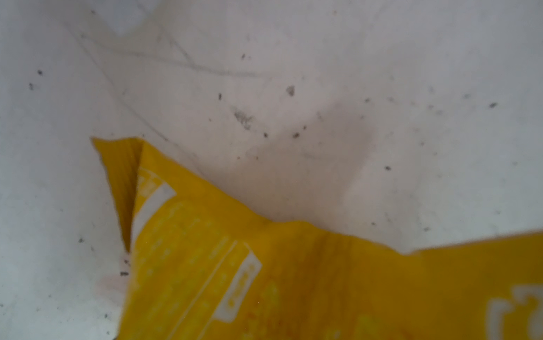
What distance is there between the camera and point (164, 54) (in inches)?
3.05

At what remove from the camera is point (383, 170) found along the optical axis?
0.083 m

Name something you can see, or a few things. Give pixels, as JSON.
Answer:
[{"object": "yellow packet", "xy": [285, 304]}]

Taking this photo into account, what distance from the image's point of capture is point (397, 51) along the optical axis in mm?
77

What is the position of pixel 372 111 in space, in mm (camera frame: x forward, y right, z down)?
(80, 32, -17)

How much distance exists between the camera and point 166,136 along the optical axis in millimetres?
82

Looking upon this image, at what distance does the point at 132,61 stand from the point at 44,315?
11.5 centimetres

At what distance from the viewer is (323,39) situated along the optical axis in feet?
0.252

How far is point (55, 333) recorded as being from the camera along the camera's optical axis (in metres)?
0.096

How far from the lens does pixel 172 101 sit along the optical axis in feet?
0.262

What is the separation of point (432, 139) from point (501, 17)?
33 mm

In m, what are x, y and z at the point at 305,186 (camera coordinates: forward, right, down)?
(0.084, 0.011, 0.006)

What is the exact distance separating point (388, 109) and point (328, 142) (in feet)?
0.066

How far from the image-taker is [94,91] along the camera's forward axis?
0.079m

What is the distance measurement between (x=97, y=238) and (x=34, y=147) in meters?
0.039
